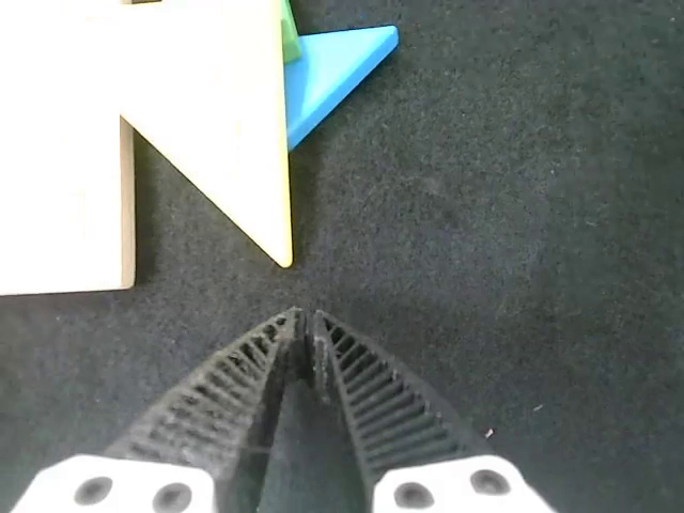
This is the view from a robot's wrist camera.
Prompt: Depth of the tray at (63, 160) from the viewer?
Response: 14.0 centimetres.

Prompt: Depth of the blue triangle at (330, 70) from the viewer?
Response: 13.8 centimetres.

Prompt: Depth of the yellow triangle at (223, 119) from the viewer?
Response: 13.6 centimetres.

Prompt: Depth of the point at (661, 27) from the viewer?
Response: 15.0 centimetres.

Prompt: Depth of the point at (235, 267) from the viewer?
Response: 14.3 centimetres.

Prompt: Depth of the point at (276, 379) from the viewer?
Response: 10.8 centimetres.

